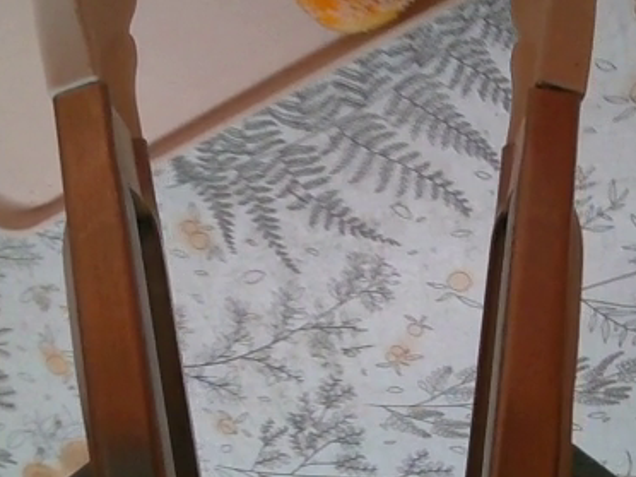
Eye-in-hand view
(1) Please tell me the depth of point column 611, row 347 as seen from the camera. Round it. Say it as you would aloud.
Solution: Twenty-three centimetres.
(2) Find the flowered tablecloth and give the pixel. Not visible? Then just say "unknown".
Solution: column 337, row 344
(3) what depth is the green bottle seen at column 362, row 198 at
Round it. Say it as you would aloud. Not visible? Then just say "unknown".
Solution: unknown
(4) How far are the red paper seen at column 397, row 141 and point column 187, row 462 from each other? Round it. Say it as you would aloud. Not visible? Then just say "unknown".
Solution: unknown
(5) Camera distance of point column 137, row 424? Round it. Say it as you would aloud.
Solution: Seven centimetres.
